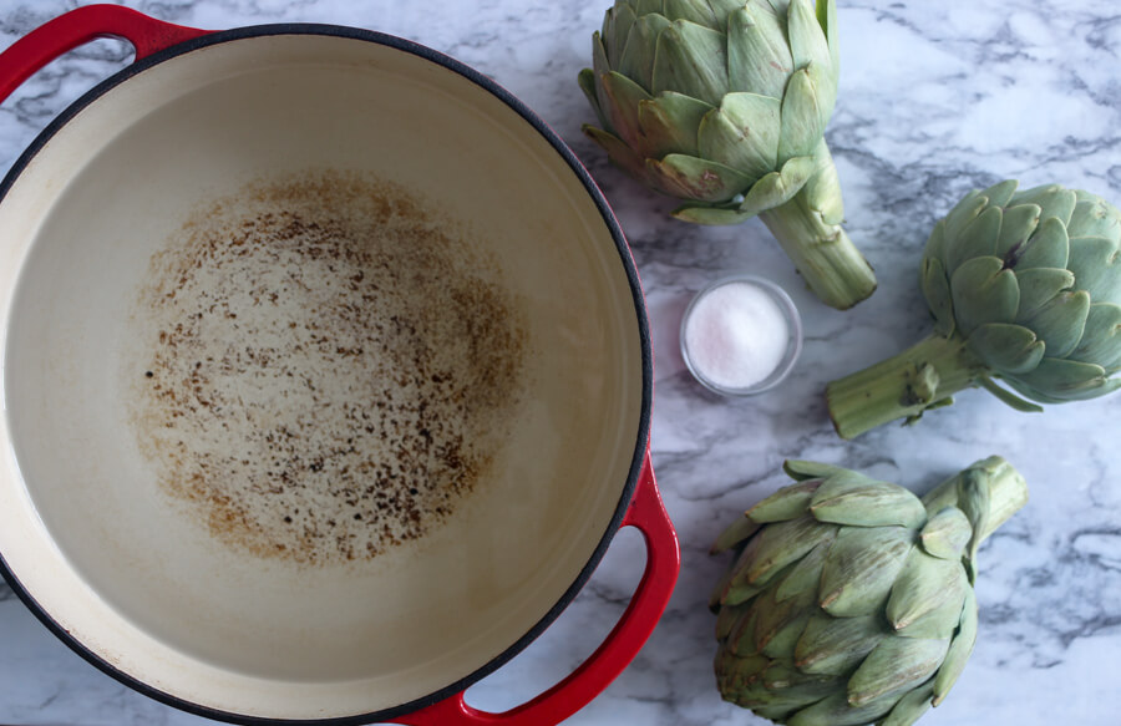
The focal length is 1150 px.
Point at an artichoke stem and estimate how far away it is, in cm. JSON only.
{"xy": [822, 239], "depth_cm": 52.7}
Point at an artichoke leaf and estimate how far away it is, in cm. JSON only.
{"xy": [958, 649], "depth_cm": 51.1}
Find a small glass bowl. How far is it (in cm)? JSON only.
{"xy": [790, 346], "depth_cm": 54.6}
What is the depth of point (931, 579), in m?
0.498
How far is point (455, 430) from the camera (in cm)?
54.6
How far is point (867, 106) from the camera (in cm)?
55.9
